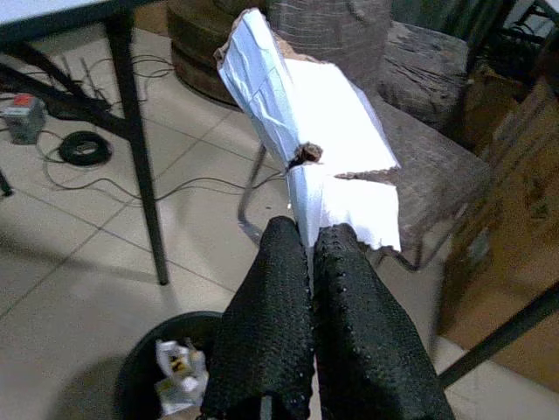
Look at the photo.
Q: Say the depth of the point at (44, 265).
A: 90.7 cm
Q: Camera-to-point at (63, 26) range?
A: 36.0 cm
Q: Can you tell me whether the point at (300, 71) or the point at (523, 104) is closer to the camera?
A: The point at (300, 71)
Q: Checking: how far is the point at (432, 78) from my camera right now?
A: 110.4 cm
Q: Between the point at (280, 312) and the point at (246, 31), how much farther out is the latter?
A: 6.2 cm
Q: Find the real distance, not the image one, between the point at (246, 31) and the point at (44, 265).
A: 100.7 cm
